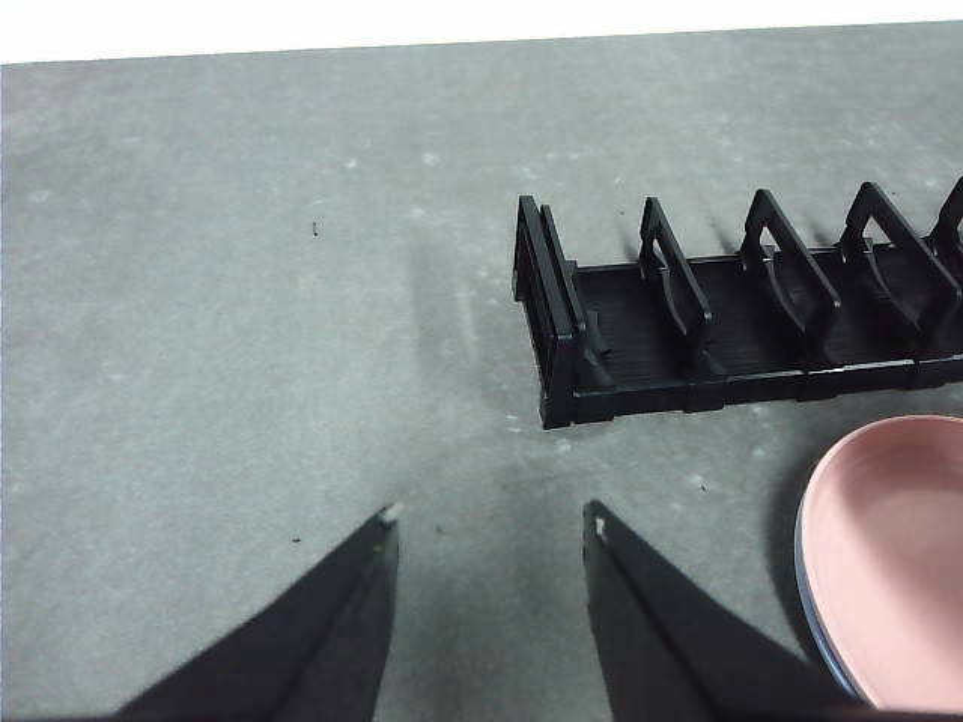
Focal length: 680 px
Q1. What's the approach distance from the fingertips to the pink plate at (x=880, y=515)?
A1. Around 0.206 metres to go.

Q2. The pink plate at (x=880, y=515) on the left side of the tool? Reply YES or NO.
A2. NO.

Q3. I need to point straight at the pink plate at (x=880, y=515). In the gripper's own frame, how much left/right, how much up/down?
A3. It's 0.203 metres to the right and 0.131 metres down in the gripper's frame.

